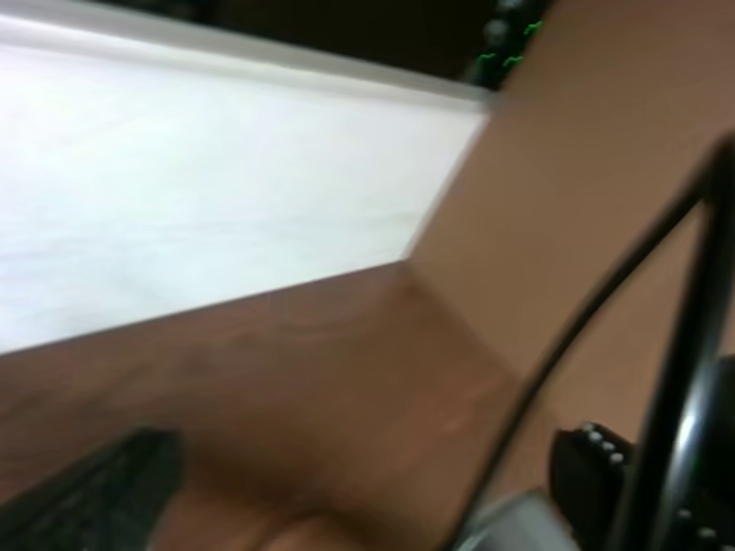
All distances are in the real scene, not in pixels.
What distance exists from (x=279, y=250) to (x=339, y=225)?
118mm

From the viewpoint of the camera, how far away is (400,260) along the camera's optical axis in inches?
43.41

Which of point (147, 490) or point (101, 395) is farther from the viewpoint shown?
point (101, 395)

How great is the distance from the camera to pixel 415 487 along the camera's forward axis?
2.186 ft

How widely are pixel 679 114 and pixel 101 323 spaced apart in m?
0.839

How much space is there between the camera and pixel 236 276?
754 mm

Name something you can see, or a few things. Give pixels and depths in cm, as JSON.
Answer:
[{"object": "white wall", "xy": [152, 169], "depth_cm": 52.8}]

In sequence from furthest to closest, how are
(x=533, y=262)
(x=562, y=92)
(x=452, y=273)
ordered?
(x=452, y=273)
(x=533, y=262)
(x=562, y=92)

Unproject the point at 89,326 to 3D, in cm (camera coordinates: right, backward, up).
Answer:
(-34.8, -62.0, -6.4)

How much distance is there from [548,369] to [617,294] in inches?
7.48

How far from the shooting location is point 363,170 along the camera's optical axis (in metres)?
0.782

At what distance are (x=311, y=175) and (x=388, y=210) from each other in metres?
0.244

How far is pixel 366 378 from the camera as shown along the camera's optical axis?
783 millimetres

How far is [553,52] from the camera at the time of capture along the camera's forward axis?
0.804 meters

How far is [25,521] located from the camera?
6.0 cm

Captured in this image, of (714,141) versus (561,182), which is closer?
(714,141)

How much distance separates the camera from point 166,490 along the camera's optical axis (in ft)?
0.320

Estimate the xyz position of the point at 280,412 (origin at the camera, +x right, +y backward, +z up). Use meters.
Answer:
(-0.116, -0.664, -0.183)
